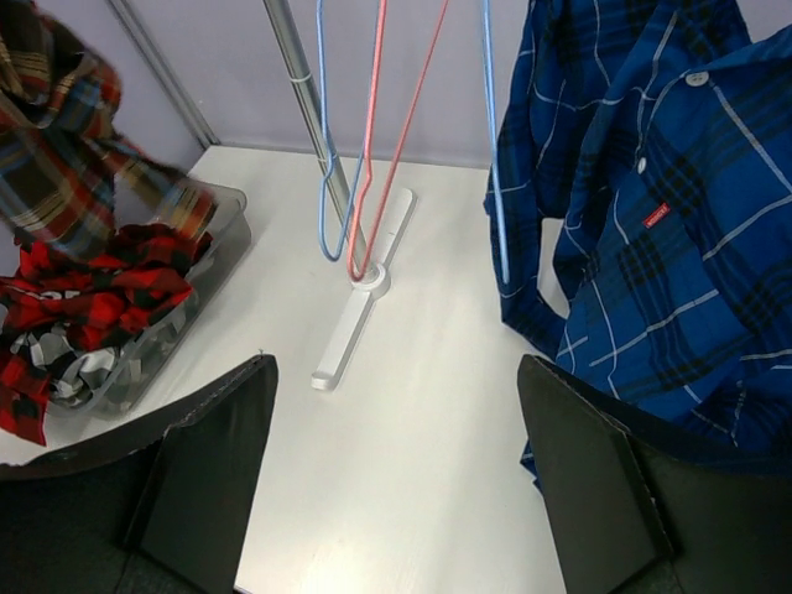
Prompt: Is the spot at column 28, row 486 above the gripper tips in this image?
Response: no

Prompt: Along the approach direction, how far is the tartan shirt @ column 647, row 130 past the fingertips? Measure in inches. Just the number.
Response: 9.4

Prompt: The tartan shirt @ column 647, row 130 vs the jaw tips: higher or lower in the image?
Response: higher

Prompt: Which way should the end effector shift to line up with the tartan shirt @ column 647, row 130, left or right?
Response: right

